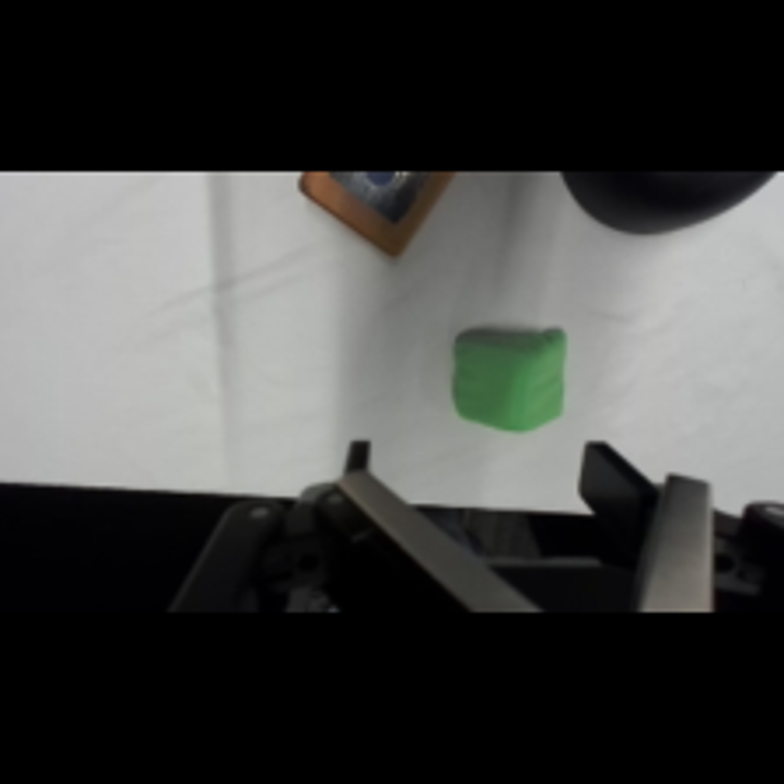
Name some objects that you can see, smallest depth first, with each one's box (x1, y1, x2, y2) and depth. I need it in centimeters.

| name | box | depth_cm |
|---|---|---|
| wooden picture frame | [301, 172, 455, 256] | 30.2 |
| black round object | [564, 172, 777, 234] | 31.5 |
| green cube | [455, 329, 567, 430] | 35.4 |

